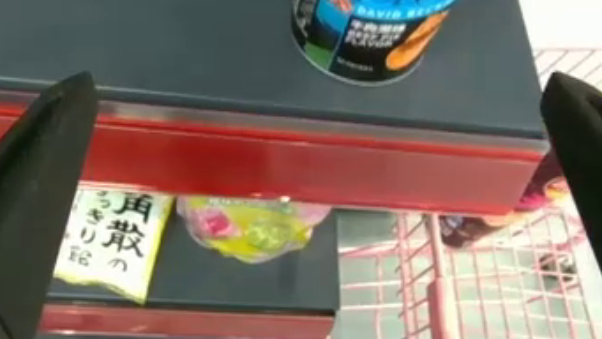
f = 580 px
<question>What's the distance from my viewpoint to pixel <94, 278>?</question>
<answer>597 mm</answer>
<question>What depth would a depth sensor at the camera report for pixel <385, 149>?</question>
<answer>257 mm</answer>
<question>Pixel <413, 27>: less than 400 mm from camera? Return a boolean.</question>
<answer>true</answer>
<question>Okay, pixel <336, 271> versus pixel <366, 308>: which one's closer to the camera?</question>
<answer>pixel <336, 271></answer>
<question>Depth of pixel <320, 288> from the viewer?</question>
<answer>654 mm</answer>
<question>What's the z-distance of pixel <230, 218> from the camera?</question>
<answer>583 mm</answer>
